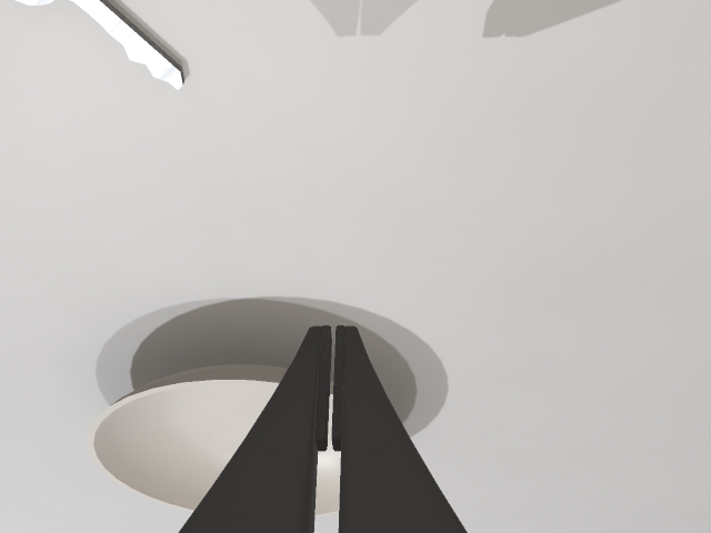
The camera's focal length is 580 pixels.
Q1. Judging from the image, how far is the bowl at (193, 434) from the key at (129, 39)? Report lengths in inches.
A1. 8.5 in or so.

Q2. For the log: distance between the point at (448, 223) and the point at (347, 138)? Report lengths in inches.
A2. Around 1.9 in.

Q3. Where along the depth axis is the key at (129, 39), counting from the camera? Report lengths in inches.
A3. Maybe 5.8 in.

Q4. Which is at less depth: the point at (84, 234) or the point at (259, 426)?
A4. The point at (259, 426) is closest.

